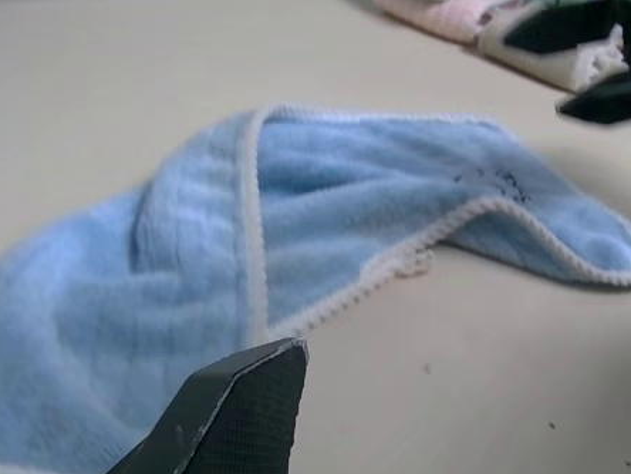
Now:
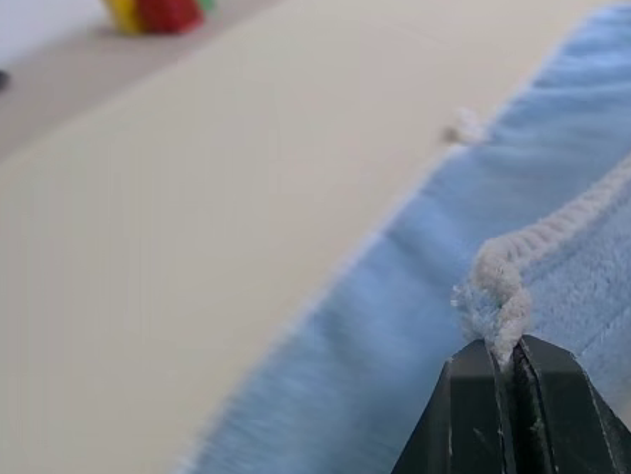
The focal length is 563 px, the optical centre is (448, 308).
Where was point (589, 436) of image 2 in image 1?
on the gripper
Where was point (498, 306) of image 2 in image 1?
moved
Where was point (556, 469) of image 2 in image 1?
on the gripper
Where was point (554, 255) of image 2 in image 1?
moved
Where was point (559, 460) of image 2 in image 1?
on the gripper
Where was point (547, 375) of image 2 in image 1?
on the gripper
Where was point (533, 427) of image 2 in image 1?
on the gripper
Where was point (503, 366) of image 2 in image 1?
on the gripper
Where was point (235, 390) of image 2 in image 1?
out of view
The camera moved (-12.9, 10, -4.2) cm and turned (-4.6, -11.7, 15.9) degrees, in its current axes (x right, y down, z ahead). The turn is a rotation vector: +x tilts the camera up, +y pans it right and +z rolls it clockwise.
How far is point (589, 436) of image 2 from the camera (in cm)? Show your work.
In image 1: it moves with the camera, so can't triangulate
Estimated depth ≈ 6.7 cm
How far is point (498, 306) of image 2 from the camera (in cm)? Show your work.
In image 1: it moved, so can't triangulate
Estimated depth ≈ 9.6 cm
